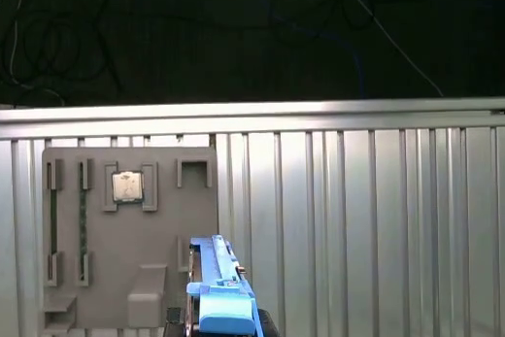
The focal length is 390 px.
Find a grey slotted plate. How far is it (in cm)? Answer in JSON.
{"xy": [128, 240], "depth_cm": 45.9}
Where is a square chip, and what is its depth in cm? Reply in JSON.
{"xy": [126, 185], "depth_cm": 44.8}
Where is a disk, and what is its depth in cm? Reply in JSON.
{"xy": [222, 279], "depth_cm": 15.8}
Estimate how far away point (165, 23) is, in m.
1.304
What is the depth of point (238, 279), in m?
0.157
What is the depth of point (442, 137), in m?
0.485
